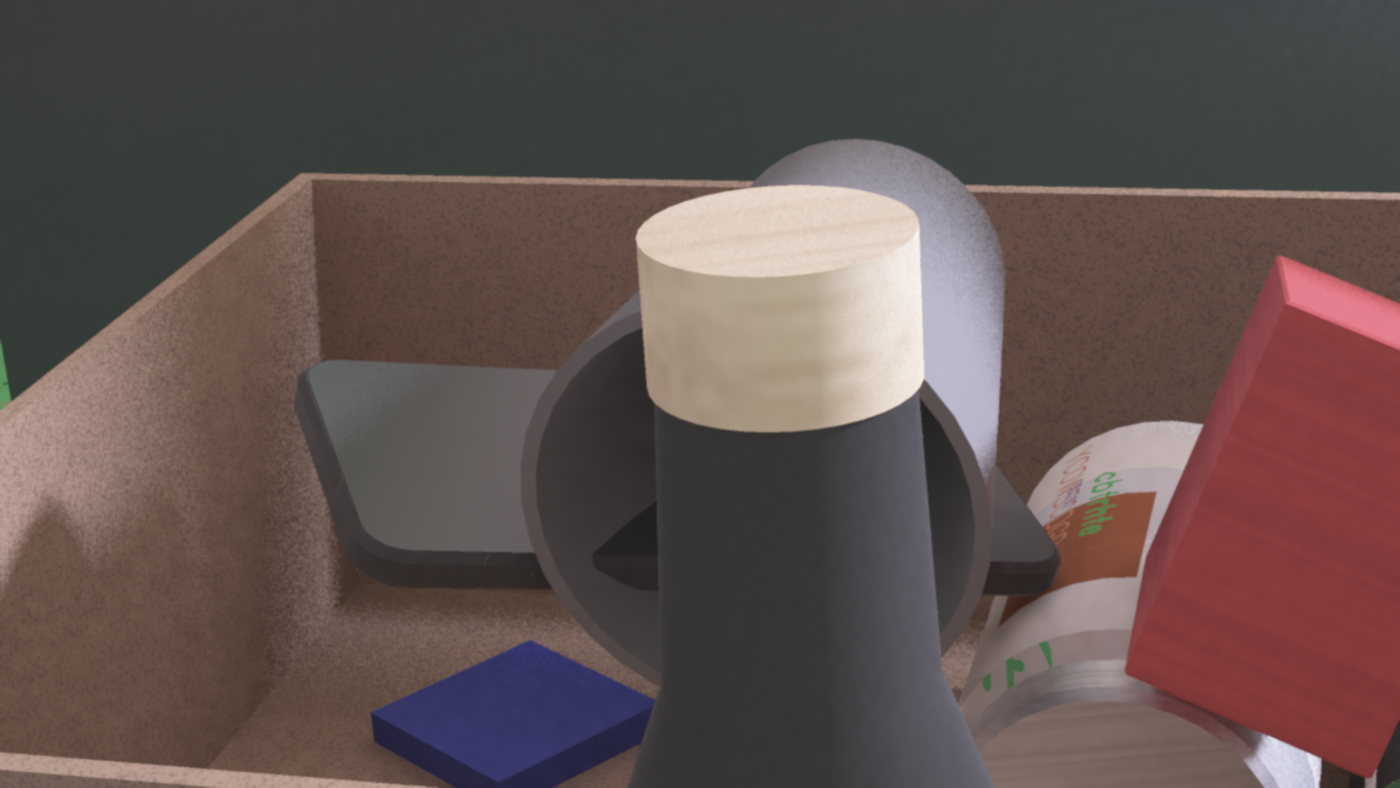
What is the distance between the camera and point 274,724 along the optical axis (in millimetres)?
663

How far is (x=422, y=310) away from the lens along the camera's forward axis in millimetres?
698

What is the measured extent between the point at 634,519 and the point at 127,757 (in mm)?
154

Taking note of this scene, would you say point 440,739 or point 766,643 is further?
point 440,739

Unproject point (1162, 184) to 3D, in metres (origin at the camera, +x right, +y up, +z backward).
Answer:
(0.188, 0.085, -1.078)

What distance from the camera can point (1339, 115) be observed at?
1065mm

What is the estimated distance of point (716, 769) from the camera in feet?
0.952

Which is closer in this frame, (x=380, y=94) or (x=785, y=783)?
(x=785, y=783)

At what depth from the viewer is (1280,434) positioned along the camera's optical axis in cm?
43.6

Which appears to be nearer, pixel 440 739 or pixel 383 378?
pixel 383 378

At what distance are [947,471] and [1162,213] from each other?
0.439 feet

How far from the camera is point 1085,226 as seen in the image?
2.111ft

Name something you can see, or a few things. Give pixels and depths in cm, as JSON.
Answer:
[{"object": "tile", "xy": [514, 721], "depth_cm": 64.0}]

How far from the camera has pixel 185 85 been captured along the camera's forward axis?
42.21 inches

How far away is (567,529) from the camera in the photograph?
0.501m

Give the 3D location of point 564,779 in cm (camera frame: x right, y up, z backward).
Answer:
(-3.2, -9.1, -62.8)

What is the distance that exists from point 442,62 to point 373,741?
469 mm

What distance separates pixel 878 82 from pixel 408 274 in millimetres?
409
